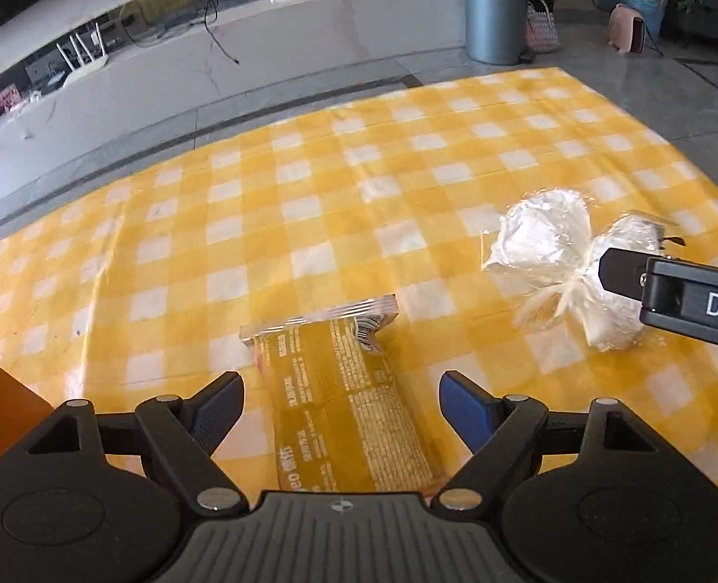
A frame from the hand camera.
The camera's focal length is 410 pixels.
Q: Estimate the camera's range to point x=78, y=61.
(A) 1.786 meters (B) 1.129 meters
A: B
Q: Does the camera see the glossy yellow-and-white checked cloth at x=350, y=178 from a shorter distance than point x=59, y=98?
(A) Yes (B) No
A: A
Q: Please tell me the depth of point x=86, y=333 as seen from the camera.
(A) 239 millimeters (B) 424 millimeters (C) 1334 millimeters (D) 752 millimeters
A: A
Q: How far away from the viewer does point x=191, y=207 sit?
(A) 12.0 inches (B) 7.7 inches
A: A
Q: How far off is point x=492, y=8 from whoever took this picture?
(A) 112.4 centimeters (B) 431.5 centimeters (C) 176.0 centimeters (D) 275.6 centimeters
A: A
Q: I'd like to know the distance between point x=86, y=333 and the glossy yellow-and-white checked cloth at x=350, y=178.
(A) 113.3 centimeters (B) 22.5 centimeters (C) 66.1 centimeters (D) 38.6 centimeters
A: B
